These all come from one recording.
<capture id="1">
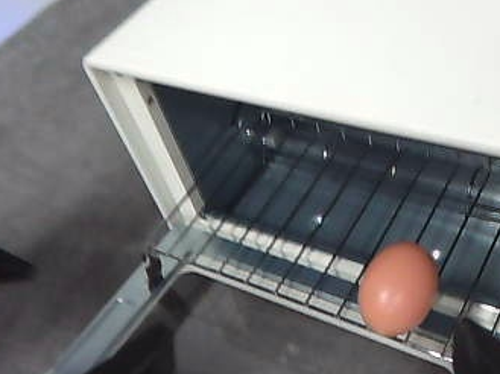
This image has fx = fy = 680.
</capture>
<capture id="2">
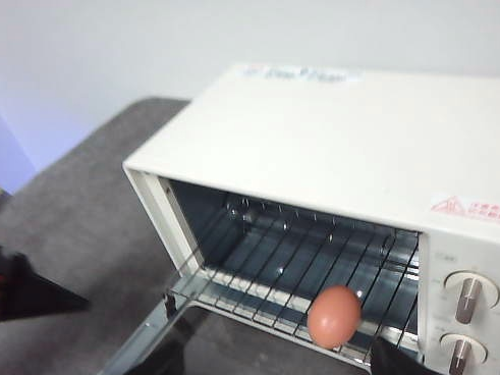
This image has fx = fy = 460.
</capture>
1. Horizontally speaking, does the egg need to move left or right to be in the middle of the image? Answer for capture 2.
Left.
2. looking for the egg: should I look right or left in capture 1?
Right.
